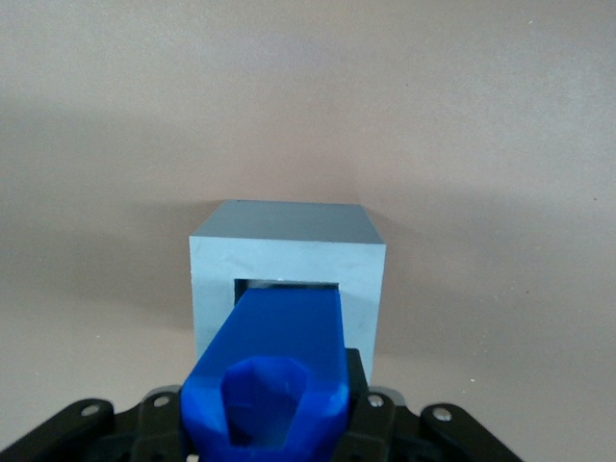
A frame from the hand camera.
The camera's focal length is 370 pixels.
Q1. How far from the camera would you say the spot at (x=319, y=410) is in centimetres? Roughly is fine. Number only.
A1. 10

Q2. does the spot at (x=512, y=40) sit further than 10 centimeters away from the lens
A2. yes

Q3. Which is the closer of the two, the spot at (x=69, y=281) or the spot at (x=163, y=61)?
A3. spot at (x=163, y=61)

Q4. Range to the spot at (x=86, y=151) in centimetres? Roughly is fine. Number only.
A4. 23

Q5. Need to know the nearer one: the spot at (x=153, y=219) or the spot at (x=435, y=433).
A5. spot at (x=435, y=433)

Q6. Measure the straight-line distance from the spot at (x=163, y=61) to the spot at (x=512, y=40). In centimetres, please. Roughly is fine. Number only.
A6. 21

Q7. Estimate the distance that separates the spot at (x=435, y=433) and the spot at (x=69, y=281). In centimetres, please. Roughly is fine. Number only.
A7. 26

